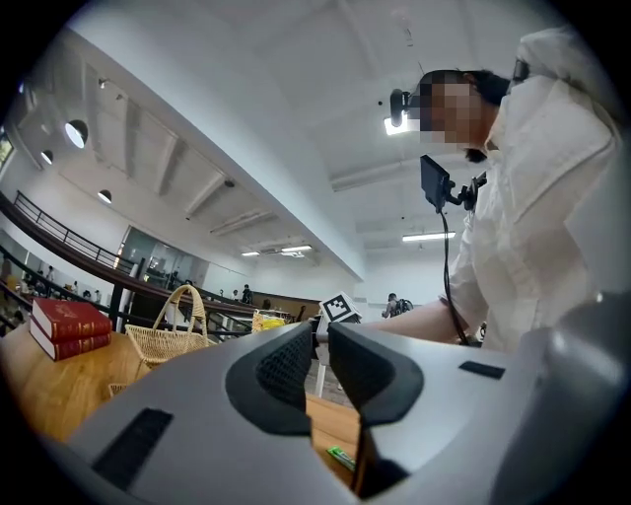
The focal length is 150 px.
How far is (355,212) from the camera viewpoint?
360.7 cm

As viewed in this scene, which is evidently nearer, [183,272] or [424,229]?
[424,229]

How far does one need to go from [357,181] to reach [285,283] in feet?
15.551

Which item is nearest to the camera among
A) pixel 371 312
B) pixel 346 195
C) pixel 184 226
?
pixel 346 195

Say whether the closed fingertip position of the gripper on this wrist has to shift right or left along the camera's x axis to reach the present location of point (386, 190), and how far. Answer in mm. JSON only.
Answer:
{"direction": "right", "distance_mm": 1439}

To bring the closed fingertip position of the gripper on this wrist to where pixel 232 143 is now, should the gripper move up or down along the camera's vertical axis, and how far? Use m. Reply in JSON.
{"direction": "up", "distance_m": 1.065}

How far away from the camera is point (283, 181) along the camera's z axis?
1.725 m

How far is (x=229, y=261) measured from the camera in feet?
20.133

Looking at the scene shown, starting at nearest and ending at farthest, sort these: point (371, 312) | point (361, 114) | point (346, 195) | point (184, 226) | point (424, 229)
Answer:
point (361, 114), point (346, 195), point (424, 229), point (371, 312), point (184, 226)

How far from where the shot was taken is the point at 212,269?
17.796 feet

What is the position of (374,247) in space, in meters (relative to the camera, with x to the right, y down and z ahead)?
(1.830, -0.144, 4.667)

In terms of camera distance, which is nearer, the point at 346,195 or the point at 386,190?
the point at 386,190

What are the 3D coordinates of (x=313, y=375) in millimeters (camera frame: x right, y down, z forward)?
(-78, 2059, 2060)

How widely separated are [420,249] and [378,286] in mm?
1650

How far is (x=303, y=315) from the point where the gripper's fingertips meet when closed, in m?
5.604

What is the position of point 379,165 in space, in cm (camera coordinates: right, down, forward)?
(114.1, -161.0, 244.1)

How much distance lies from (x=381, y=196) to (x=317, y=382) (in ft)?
11.074

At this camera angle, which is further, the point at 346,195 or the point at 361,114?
the point at 346,195

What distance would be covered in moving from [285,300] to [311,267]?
169.4 cm

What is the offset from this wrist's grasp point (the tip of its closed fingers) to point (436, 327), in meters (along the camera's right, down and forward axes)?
(0.234, 0.103, 0.128)

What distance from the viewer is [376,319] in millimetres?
3956

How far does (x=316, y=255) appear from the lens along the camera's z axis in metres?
5.676

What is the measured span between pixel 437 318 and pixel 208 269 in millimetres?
6927

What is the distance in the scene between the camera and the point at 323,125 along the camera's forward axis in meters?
1.967

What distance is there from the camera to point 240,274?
6411mm

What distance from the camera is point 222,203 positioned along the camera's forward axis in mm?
4116

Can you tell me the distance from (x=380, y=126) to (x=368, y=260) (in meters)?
3.741
